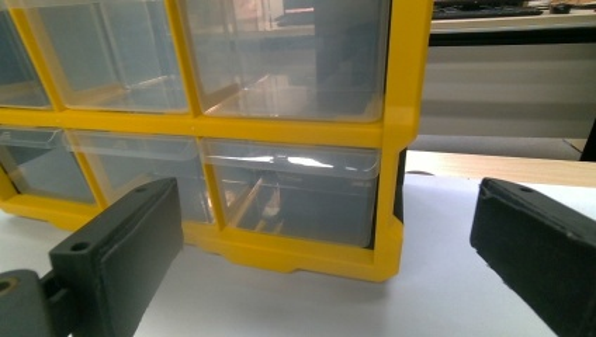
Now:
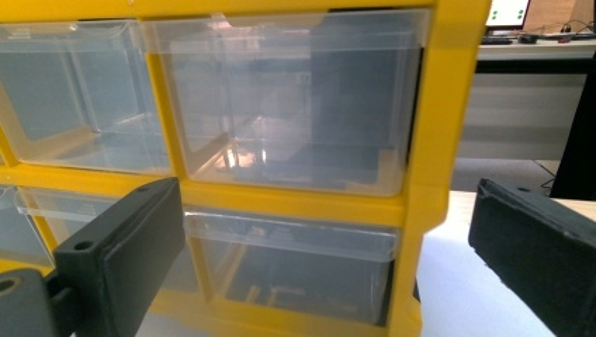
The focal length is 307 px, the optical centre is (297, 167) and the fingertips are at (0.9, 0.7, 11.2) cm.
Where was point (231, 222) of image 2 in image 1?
[239, 149]
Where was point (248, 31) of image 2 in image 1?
out of view
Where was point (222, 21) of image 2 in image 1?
out of view
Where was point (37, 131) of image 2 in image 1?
[78, 82]
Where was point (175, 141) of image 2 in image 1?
[191, 82]
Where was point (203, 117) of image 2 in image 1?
[216, 67]
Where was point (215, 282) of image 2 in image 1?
[228, 213]
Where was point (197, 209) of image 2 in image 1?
[210, 140]
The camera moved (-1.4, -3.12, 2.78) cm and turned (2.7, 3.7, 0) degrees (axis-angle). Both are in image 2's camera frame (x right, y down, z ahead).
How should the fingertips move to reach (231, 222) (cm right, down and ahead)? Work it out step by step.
Match in image 1: (239, 149)
Lens distortion: small
With the camera's turn undone = (239, 149) rotated by (-2.7, -3.7, 0) degrees = (218, 163)
Parallax in y = 163 − 222 = -59 px
Pixels from centre = 163 − 167 = -4 px
Depth = (focal length × move down − pixels from centre × move ahead) / parallax = (307 × (-3.12) − (-4) × 2.78) / (-59) = (-957.84 − (-11.12)) / (-59) = -946.72 / (-59) = 16.0 cm
Right of the camera = (x − centre x) × depth / focal length = (231 − 297) × 16.0 / 307 = -3.4 cm
Down from the camera = (y − centre y) × depth / focal length = (222 − 167) × 16.0 / 307 = 2.9 cm
Offset = (right, down, depth) − fingertips = (-3.4, 2.9, 16.0) − (0.9, 0.7, 11.2) = (-4.3, 2.2, 4.8) cm
Between the fingers? no
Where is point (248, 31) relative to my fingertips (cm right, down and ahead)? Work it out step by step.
Match in image 1: out of view, so can't triangulate
Depth ≈ 12.4 cm
Right of the camera = (x − centre x) × depth / focal length = (248 − 297) × 12.4 / 307 = -2.0 cm
Down from the camera = (y − centre y) × depth / focal length = (31 − 167) × 12.4 / 307 = -5.5 cm
Offset = (right, down, depth) − fingertips = (-2.0, -5.5, 12.4) − (0.9, 0.7, 11.2) = (-2.9, -6.2, 1.2) cm
Between the fingers? no
